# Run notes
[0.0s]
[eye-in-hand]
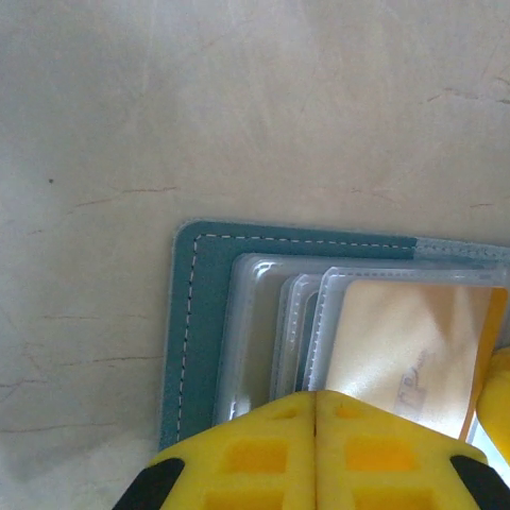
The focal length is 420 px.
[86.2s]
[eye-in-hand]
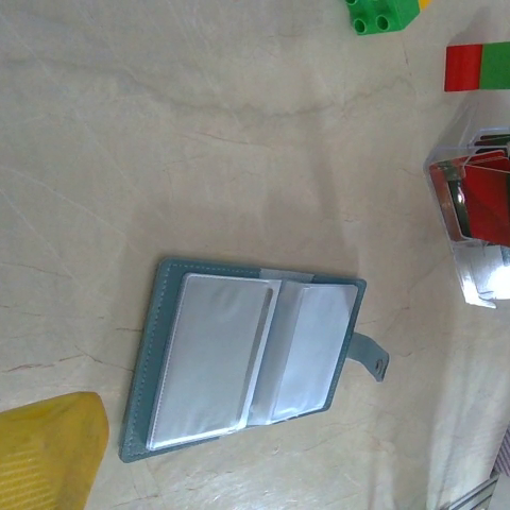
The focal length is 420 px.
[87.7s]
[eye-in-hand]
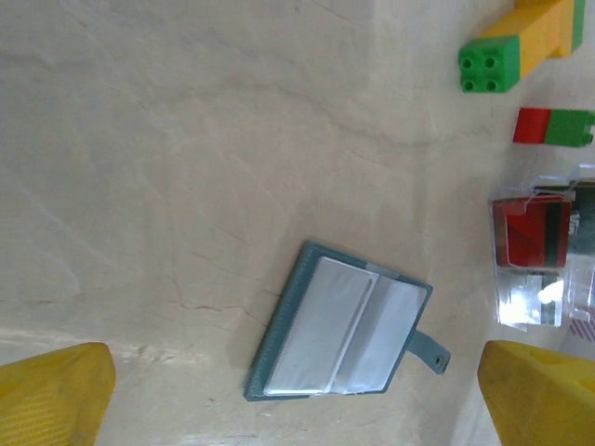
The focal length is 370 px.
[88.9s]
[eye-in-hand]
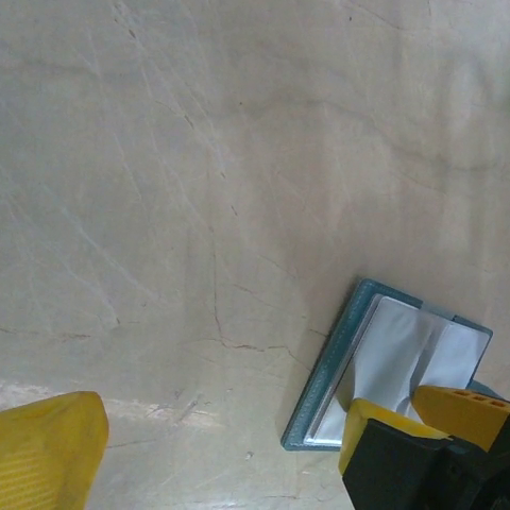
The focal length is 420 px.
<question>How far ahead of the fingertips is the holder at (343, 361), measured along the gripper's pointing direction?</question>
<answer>0.112 metres</answer>
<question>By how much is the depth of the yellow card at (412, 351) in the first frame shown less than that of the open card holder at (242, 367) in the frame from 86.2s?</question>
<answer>0.136 metres</answer>
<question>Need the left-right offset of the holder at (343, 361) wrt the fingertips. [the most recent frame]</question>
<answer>0.018 metres right</answer>
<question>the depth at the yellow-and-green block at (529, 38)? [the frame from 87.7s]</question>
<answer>0.245 metres</answer>
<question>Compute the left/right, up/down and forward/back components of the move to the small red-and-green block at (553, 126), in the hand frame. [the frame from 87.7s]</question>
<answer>0.233 metres right, 0.009 metres up, 0.260 metres forward</answer>
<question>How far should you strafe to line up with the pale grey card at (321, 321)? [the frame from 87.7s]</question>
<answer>0.018 metres right</answer>
